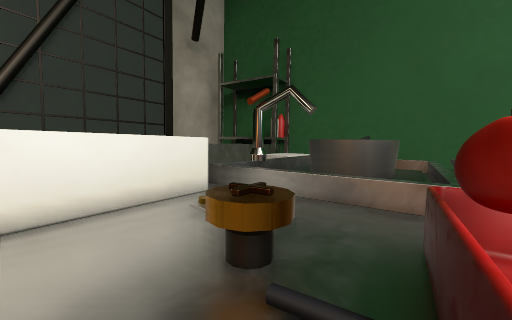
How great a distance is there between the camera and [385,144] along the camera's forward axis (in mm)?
745

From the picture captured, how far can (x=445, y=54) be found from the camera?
4.801 feet

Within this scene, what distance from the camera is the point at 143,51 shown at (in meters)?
1.59

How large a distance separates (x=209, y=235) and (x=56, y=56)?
1465 mm

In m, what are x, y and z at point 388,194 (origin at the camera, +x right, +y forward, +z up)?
(0.260, 0.456, -0.068)

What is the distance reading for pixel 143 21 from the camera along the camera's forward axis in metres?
1.58

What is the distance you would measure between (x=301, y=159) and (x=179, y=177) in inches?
33.33

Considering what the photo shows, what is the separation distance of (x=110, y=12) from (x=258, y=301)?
1.81m

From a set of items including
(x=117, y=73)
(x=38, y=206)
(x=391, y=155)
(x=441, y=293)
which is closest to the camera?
(x=441, y=293)

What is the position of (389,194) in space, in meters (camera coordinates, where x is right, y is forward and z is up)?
(0.261, 0.455, -0.067)

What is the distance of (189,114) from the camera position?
2138 millimetres

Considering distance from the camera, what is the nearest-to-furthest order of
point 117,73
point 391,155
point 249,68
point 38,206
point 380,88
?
point 38,206, point 391,155, point 117,73, point 380,88, point 249,68

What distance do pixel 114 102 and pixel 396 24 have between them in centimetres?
194.1

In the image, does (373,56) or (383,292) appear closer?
(383,292)

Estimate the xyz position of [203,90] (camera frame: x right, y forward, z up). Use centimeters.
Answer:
(-51.0, 226.2, 67.5)

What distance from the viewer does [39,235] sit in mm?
311

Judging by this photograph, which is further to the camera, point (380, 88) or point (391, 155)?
point (380, 88)

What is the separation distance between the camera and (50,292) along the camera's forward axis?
0.20 meters

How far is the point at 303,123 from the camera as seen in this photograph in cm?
201.0

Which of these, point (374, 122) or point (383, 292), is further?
point (374, 122)

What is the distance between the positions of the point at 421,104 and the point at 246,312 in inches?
71.75

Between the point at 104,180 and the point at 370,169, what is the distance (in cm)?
72.1

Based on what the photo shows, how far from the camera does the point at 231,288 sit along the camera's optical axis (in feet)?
0.68
